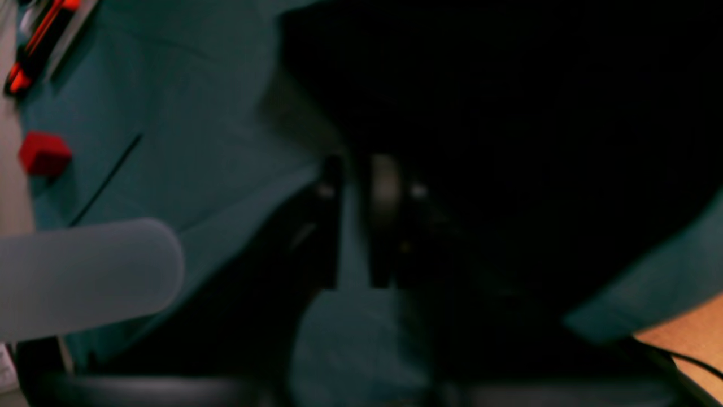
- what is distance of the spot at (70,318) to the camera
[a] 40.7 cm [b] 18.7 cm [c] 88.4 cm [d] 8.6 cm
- [b] 18.7 cm
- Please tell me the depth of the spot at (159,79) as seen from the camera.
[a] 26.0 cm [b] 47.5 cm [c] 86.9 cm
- [a] 26.0 cm
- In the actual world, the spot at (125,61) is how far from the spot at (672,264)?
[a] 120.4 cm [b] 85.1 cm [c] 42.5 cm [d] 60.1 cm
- [c] 42.5 cm
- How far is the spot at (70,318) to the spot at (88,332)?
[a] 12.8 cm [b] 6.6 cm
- [a] 12.8 cm
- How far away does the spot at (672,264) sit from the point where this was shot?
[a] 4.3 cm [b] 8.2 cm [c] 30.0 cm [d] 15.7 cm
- [d] 15.7 cm
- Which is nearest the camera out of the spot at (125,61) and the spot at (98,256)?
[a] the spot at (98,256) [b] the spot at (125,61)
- [a] the spot at (98,256)
